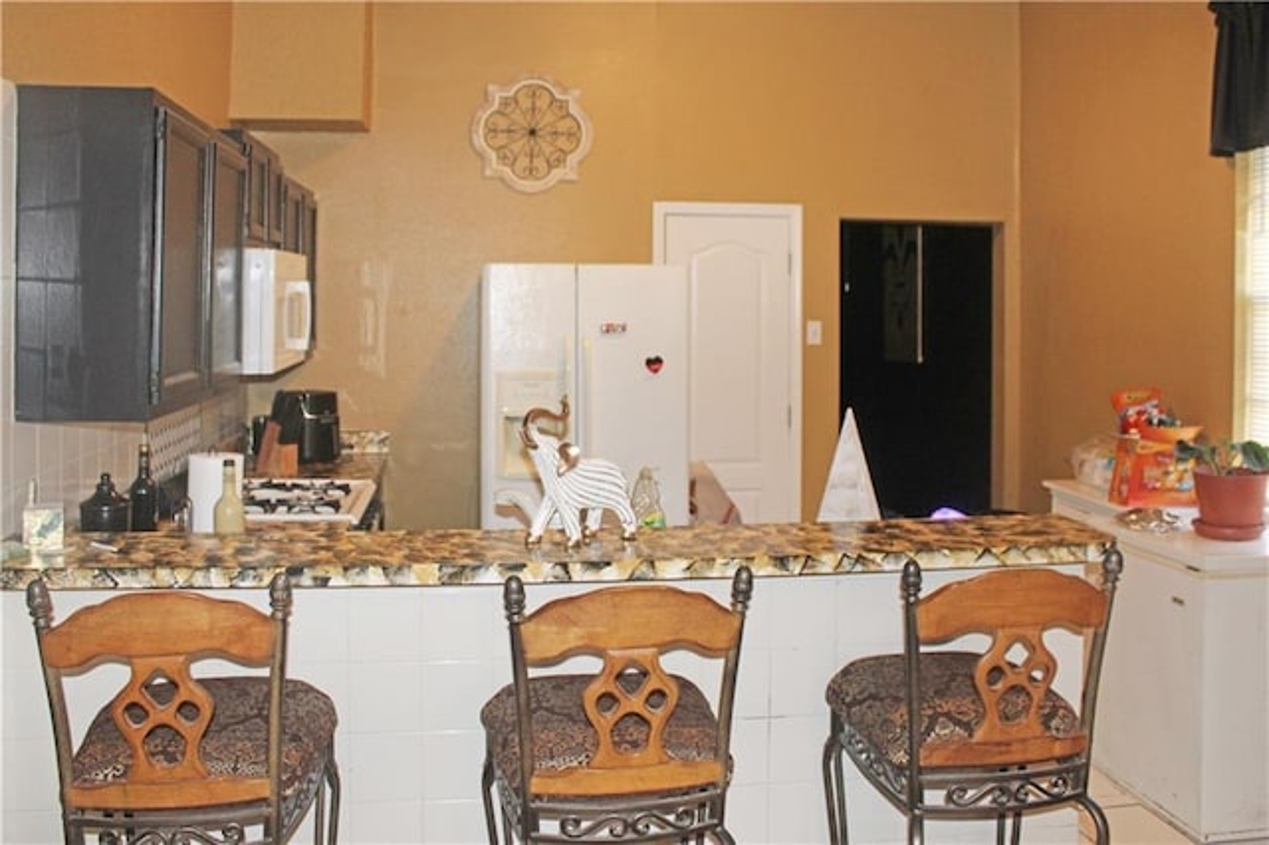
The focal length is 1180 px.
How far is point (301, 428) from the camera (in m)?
5.113
